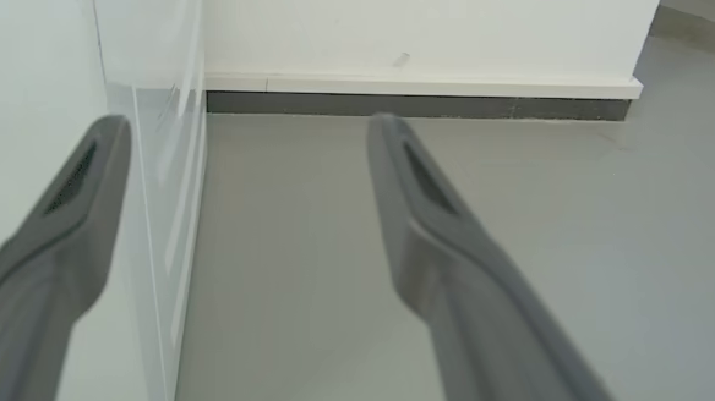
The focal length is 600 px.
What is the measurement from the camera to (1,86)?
0.26 metres

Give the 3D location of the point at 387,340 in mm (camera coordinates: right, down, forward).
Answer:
(29, 150, 710)

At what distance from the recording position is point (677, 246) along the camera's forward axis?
884 mm

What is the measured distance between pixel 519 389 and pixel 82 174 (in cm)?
6.8

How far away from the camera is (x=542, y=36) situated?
973mm

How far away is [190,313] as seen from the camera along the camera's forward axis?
0.70 metres

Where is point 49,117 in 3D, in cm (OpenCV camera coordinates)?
(-15.0, -3.9, 27.4)

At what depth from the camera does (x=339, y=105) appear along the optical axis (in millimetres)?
1016

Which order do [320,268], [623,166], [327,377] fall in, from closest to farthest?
[327,377] → [320,268] → [623,166]

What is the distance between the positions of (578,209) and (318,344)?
0.44 m

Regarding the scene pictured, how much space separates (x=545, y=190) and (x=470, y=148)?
12.5cm

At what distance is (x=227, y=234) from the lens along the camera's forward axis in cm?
79.7

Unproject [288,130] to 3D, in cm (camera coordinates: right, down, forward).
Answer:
(-11.3, -11.5, 98.9)

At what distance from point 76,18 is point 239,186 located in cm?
63.4

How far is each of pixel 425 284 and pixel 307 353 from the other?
2.007 feet

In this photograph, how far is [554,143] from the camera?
40.61 inches

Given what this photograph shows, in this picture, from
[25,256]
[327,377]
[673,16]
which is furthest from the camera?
[673,16]

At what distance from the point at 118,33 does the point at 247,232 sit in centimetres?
53.5

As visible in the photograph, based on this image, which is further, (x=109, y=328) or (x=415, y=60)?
(x=415, y=60)

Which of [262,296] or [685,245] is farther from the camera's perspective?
[685,245]

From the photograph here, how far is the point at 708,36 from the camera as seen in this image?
51.76 inches

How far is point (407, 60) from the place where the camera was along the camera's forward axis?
970mm

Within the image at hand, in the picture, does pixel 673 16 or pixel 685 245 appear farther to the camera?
pixel 673 16
